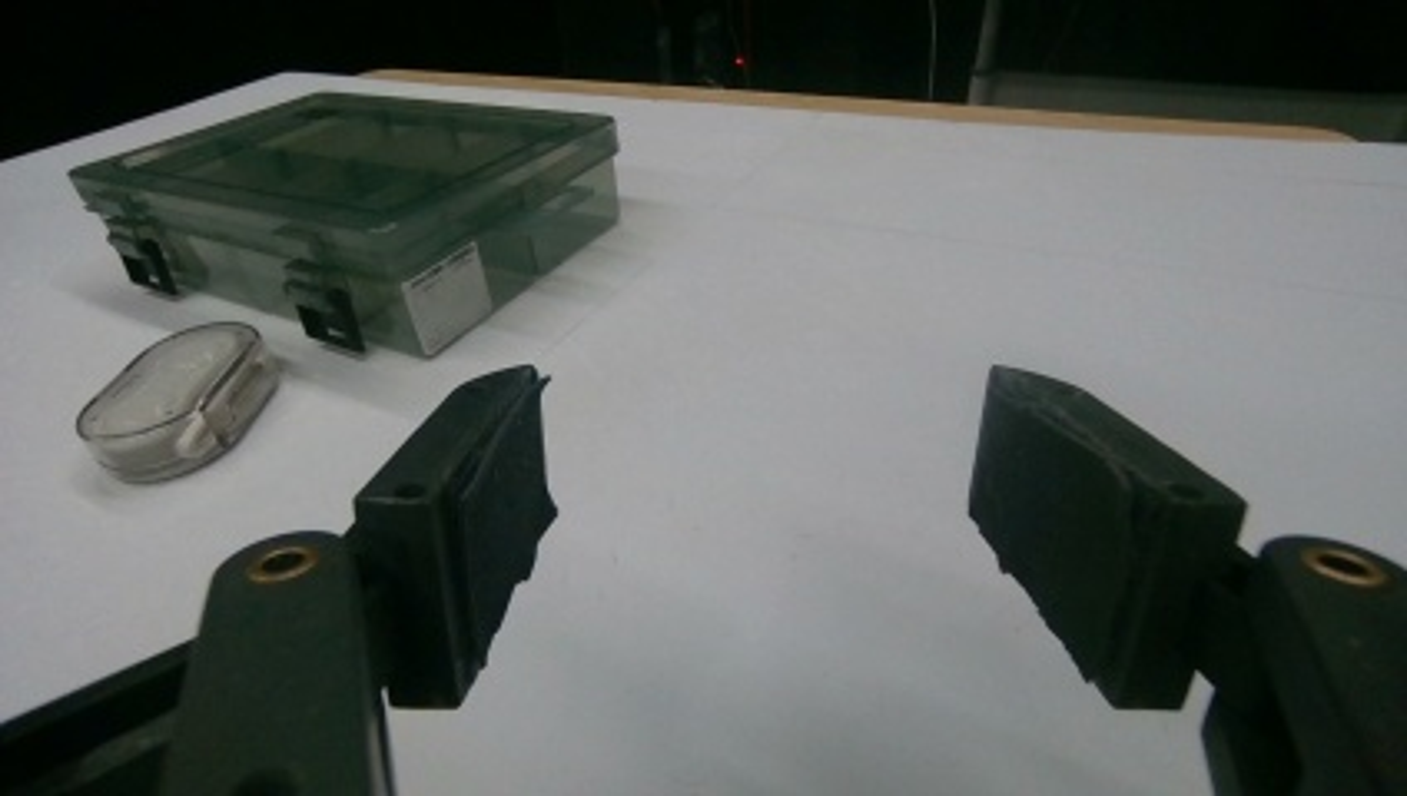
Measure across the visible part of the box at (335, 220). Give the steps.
Actual size ≈ 20.5 cm
Opposite edges: (85, 199), (585, 242)
Apparent size = sqrt((585 - 85)^2 + (242 - 199)^2) = 502 px
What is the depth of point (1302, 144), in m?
0.36
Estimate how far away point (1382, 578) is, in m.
0.06
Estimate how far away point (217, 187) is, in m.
0.27
